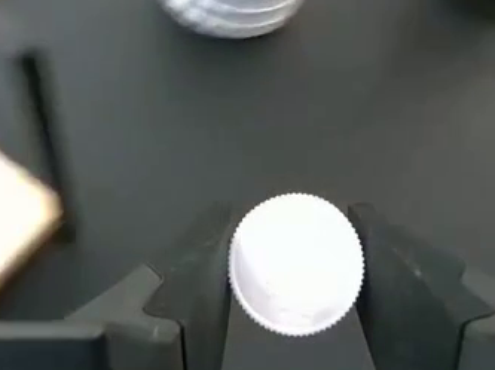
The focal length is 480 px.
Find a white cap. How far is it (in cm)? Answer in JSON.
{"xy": [296, 256], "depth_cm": 9.1}
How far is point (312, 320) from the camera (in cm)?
8.8
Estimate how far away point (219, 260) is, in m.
0.083
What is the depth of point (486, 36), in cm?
47.7
